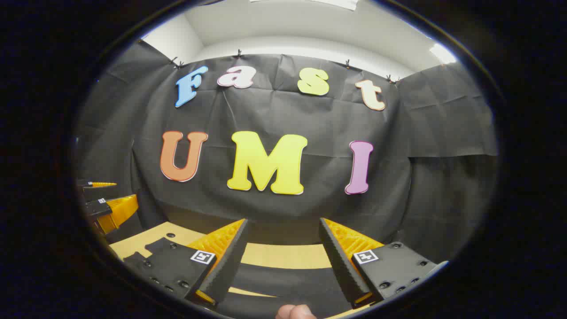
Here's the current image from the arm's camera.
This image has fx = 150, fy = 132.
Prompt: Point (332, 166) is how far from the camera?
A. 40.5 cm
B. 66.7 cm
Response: B.

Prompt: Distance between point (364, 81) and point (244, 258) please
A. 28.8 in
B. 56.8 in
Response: B.

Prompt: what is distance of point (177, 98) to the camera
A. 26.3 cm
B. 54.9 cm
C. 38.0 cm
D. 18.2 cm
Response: B.

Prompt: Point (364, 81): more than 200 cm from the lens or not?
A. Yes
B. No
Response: B.

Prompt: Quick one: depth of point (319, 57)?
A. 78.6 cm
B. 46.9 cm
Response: A.

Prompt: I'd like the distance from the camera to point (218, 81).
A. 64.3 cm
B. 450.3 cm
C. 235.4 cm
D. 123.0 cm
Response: A.

